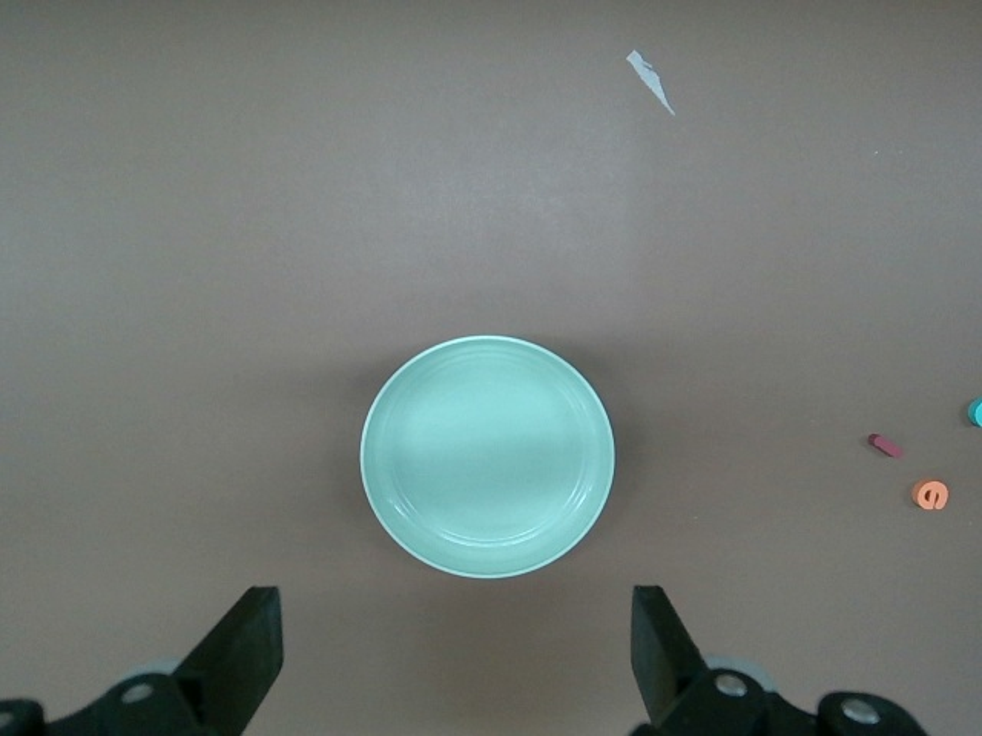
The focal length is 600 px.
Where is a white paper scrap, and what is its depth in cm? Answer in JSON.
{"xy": [635, 60], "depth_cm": 43.8}
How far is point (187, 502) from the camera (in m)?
0.49
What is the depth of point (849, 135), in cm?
44.7
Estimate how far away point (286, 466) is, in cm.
48.9
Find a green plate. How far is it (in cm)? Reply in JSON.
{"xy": [488, 437], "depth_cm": 48.1}
